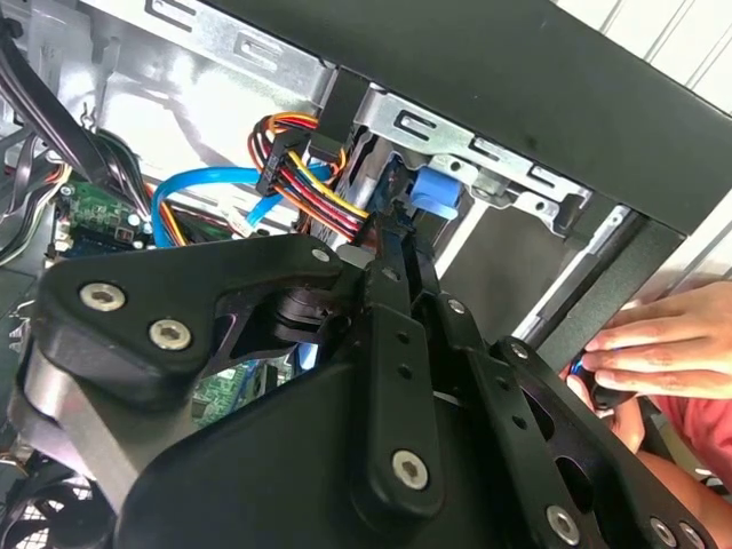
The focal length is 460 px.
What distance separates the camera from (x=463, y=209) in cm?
16.7

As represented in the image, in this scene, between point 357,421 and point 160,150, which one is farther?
point 160,150

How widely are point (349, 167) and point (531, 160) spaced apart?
0.288 feet

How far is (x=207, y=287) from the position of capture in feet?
0.27

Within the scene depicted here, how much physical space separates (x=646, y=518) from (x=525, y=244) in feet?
0.51

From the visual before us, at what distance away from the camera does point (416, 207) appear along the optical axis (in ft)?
0.53

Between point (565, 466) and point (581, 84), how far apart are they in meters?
0.10

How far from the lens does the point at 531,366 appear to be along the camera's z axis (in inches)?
4.48

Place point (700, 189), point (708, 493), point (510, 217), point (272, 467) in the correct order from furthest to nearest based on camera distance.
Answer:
point (708, 493)
point (510, 217)
point (700, 189)
point (272, 467)

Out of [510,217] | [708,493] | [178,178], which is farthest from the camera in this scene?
[708,493]

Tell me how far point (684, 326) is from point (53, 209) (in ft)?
1.55

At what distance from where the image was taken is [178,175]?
0.577ft

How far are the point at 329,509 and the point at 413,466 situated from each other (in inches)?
0.50

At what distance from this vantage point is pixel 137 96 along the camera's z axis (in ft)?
0.91

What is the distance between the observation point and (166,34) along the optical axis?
0.11 metres

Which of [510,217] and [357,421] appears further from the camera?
[510,217]

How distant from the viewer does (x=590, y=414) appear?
0.10m

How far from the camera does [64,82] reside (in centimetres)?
21.5

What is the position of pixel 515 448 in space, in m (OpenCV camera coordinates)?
(0.025, 0.029, 0.075)

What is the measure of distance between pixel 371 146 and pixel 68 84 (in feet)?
0.50

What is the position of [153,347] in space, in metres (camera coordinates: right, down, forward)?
(-0.031, 0.011, 0.067)

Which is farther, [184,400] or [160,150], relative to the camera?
[160,150]

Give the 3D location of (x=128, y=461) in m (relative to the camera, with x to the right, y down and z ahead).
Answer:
(-0.033, 0.026, 0.062)
